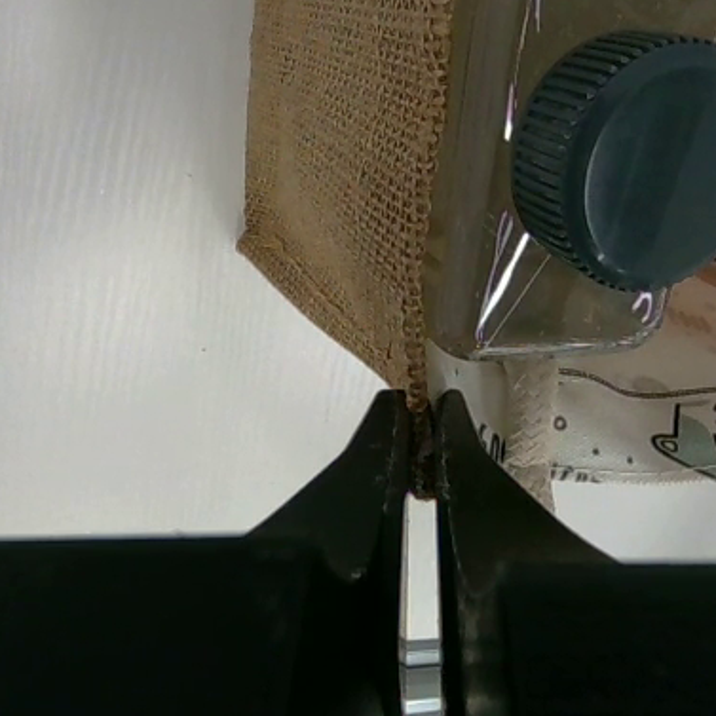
* **the dark grey cap left or right of hand:** right
